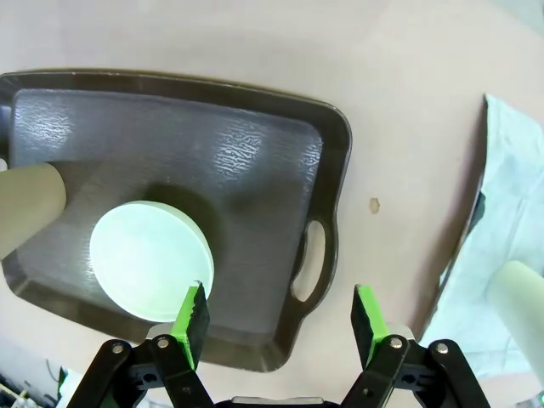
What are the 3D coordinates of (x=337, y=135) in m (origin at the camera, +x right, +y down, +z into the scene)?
(0.051, -0.061, 0.245)

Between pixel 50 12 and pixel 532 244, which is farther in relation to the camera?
pixel 532 244

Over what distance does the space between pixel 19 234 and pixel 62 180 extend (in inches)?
3.43

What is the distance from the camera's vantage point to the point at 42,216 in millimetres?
240

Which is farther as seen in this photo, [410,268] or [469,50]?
[410,268]

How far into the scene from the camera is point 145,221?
234 mm

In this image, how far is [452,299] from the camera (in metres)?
0.30

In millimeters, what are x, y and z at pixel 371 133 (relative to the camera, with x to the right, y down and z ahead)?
(87, -68, 261)

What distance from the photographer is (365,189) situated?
27.8 cm

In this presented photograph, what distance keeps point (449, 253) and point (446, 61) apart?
0.20 meters

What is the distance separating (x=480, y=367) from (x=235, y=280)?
1.190ft

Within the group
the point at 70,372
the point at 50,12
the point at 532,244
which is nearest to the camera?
the point at 50,12

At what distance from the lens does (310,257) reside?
0.976 feet

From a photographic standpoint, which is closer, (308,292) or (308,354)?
(308,292)

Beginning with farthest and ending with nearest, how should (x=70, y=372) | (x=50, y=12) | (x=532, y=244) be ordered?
(x=70, y=372) > (x=532, y=244) > (x=50, y=12)

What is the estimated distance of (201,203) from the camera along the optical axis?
28.3 centimetres

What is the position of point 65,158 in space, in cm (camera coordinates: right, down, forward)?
(-21.6, -5.4, 27.0)

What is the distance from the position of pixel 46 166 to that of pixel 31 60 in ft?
0.41

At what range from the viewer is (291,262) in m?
0.30

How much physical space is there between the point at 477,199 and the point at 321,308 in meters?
0.20

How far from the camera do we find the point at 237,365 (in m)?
0.32

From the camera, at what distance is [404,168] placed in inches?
10.63

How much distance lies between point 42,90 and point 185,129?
0.18m
